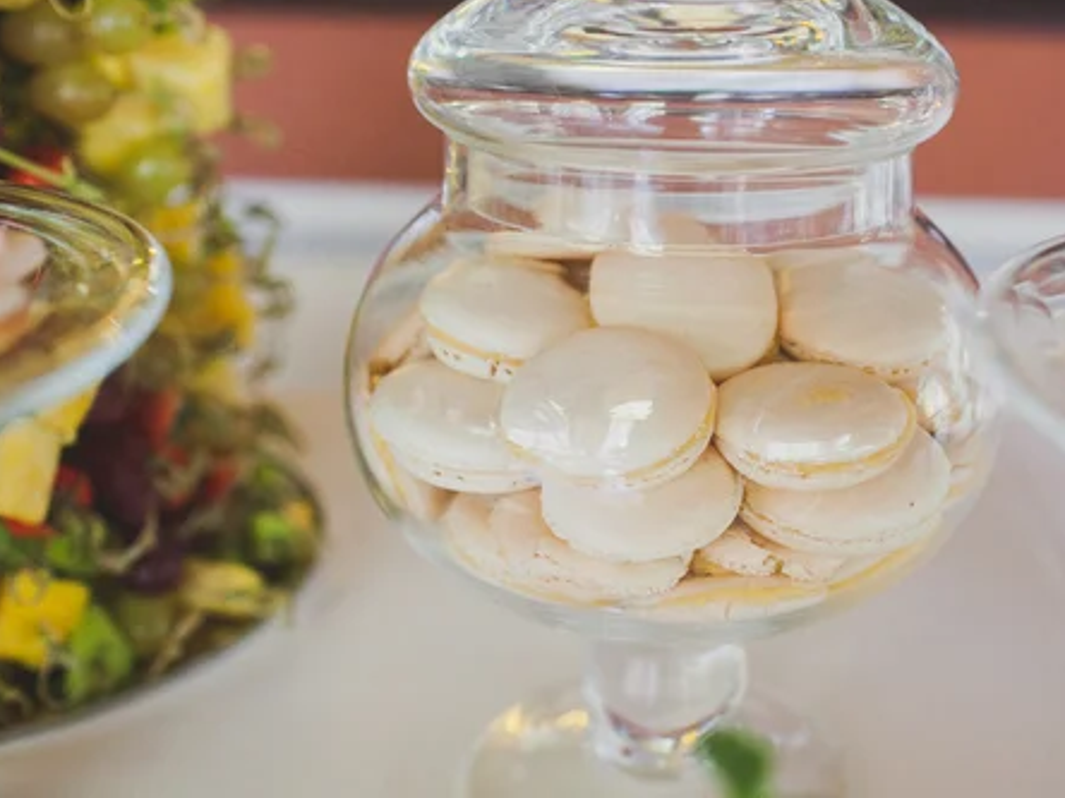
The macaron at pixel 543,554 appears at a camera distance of 42 cm.
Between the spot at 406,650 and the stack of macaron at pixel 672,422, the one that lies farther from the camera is the spot at 406,650.
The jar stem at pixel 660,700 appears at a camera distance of 48 cm.
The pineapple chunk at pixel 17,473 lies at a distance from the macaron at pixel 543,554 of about 12 cm.
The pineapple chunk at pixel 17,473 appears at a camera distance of 45 cm.
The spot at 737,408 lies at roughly 41 cm from the camera.
